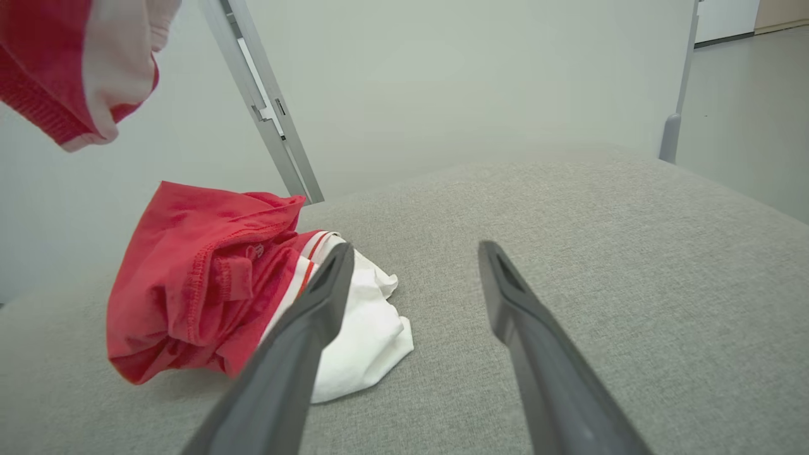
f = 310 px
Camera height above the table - 0.191 metres
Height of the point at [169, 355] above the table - 0.047 metres
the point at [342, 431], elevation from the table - 0.000 metres
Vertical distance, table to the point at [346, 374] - 0.017 metres
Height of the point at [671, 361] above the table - 0.000 metres
